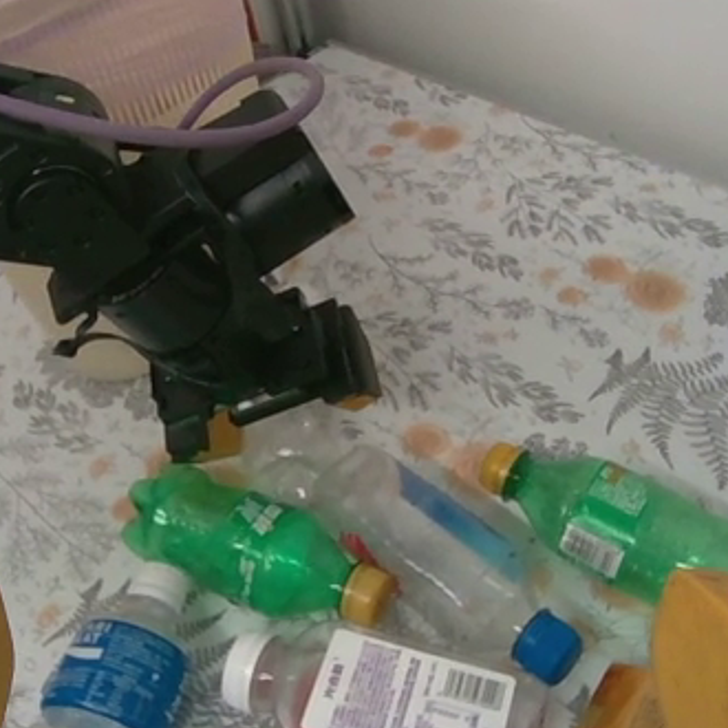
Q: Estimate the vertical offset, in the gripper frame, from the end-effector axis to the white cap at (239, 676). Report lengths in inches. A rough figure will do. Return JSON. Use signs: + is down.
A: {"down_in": 11}
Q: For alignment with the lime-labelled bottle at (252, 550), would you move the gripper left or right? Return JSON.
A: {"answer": "left"}
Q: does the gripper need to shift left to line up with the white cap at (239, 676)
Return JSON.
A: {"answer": true}
